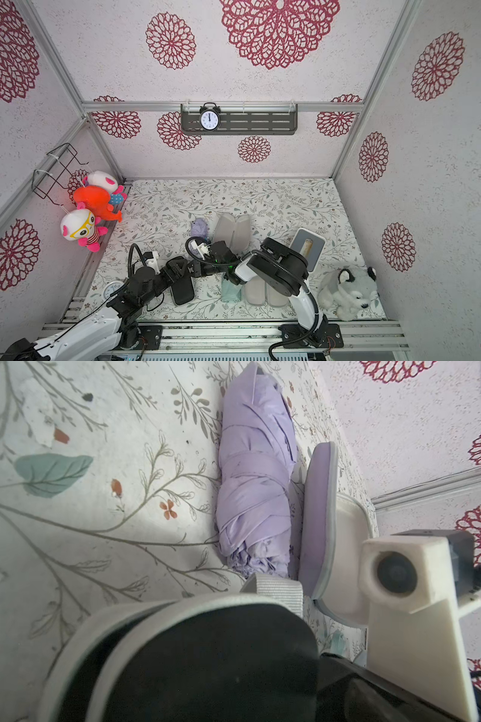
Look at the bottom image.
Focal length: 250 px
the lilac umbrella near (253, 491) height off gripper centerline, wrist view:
up by 1.8 inches
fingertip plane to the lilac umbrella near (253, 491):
3.9 inches
